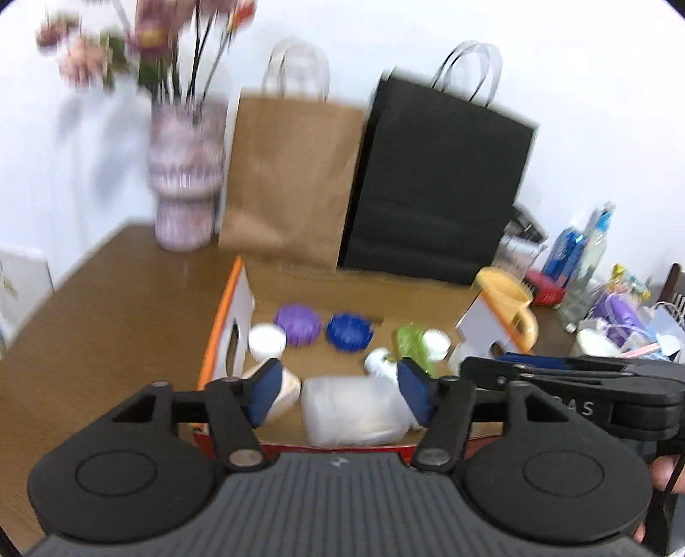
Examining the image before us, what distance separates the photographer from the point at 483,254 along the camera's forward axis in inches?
20.15

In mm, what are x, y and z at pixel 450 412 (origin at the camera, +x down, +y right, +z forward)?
(35, 30, 80)

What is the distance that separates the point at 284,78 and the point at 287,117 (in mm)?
85

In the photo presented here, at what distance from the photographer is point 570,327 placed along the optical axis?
53.6 cm

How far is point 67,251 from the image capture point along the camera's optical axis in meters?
0.588

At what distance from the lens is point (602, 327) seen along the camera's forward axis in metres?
0.467

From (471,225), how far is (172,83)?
0.515 m

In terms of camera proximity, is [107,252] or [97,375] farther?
[107,252]

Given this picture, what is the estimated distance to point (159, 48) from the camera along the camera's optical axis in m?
0.254

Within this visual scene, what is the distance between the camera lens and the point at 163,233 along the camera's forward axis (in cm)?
47.4

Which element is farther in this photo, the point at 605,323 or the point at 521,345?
the point at 605,323

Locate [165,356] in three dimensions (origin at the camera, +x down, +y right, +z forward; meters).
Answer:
(0.076, -0.189, 0.302)

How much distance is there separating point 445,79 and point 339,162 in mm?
250

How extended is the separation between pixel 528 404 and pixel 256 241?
19.34 inches

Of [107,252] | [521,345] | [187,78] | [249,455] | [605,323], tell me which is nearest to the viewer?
[249,455]

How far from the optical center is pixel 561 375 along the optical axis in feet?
0.423

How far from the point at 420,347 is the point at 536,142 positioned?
49.1 cm

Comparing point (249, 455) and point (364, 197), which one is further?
point (364, 197)

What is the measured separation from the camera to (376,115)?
0.416 metres

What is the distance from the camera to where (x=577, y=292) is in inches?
22.33

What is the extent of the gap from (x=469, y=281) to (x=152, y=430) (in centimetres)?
54.9

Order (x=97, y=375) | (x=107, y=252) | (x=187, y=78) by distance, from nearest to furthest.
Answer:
(x=97, y=375) < (x=187, y=78) < (x=107, y=252)

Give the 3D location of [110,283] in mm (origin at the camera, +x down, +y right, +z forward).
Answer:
(-3, -330, 372)
